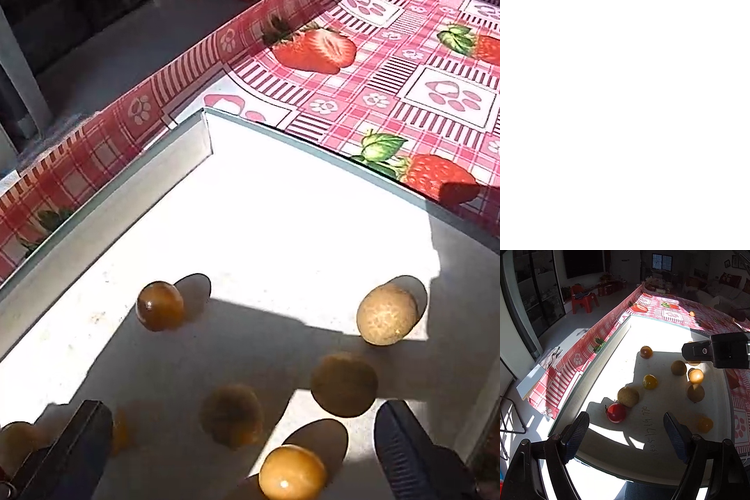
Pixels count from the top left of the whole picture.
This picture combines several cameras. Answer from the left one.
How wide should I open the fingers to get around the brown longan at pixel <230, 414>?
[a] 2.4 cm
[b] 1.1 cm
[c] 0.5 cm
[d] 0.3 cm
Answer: [a] 2.4 cm
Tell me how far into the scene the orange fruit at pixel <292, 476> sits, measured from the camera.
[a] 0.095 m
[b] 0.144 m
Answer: [b] 0.144 m
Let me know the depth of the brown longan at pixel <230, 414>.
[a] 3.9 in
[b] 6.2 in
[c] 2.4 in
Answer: [b] 6.2 in
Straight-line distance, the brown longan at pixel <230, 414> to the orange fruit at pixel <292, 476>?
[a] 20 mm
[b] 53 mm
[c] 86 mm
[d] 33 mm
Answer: [d] 33 mm
